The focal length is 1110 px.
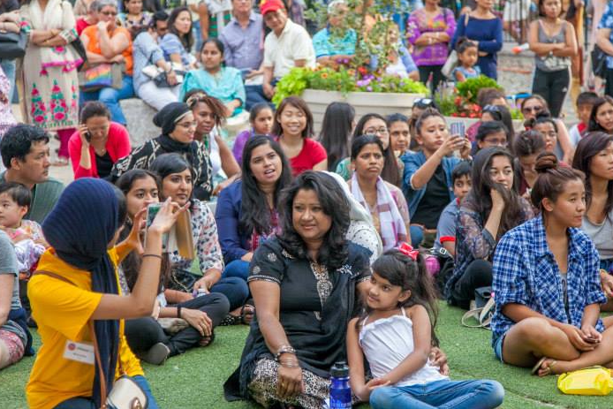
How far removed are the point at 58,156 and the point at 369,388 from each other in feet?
27.2

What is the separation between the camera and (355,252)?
5.55 m

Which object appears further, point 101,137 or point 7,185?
point 101,137

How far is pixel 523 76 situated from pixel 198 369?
11981mm

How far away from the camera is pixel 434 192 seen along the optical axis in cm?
865

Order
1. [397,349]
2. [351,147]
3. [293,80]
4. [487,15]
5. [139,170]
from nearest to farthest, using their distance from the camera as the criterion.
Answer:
[397,349] → [139,170] → [351,147] → [293,80] → [487,15]

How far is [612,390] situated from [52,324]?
9.54ft

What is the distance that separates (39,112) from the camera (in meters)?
12.1

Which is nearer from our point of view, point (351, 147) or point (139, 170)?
point (139, 170)

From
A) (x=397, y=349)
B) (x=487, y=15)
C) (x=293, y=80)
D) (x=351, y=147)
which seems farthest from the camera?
(x=487, y=15)

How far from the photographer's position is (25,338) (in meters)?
6.31

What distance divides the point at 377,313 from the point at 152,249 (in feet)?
4.88

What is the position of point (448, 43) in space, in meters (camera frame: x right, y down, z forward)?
(1.77, -2.01, 13.84)

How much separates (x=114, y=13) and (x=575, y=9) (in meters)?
6.38

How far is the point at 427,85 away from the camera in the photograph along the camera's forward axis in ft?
45.8

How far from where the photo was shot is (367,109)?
439 inches

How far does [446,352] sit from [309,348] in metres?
1.32

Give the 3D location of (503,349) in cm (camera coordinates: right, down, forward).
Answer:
(109, 80, 610)

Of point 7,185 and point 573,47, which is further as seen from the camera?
point 573,47

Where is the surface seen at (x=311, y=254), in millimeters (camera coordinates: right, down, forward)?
(24, 250, 5504)

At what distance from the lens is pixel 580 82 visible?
47.7 feet

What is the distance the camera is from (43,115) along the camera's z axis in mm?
12109

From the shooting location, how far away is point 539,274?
596 cm
